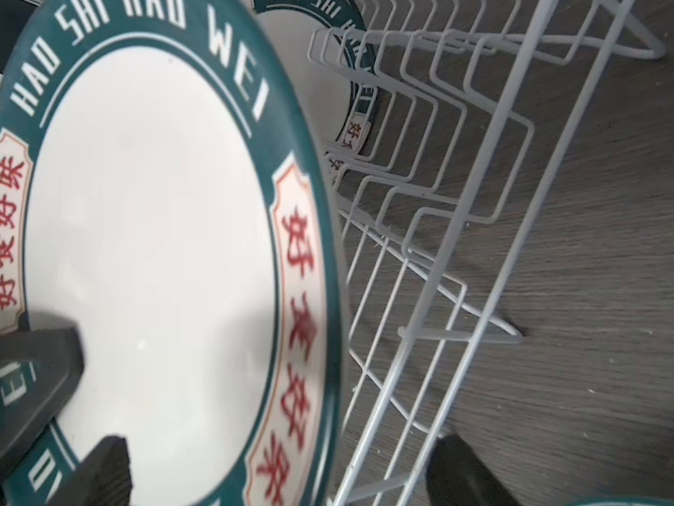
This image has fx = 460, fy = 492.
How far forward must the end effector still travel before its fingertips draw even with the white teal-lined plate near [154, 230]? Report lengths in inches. Counting only the direction the gripper points, the white teal-lined plate near [154, 230] is ahead of the jaw tips by 2.2 in.
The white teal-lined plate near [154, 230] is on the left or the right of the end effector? The white teal-lined plate near [154, 230] is positioned to the gripper's left.
